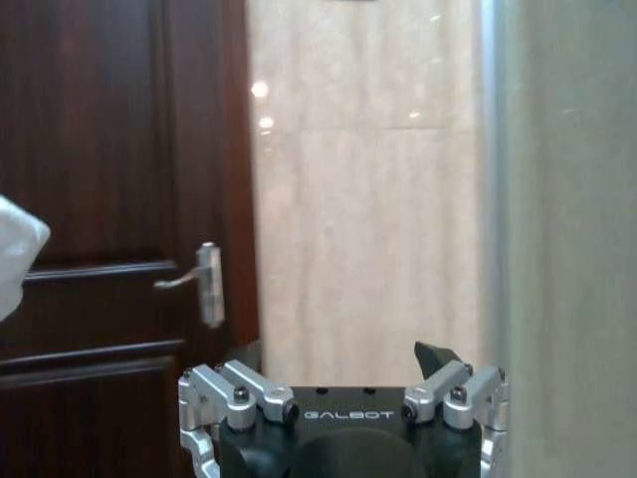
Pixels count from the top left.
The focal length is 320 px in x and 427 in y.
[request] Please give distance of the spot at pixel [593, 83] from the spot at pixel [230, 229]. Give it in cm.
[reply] about 82.6 cm
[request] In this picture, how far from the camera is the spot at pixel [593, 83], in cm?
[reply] about 71.6 cm
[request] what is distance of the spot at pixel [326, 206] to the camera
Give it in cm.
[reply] about 69.6 cm
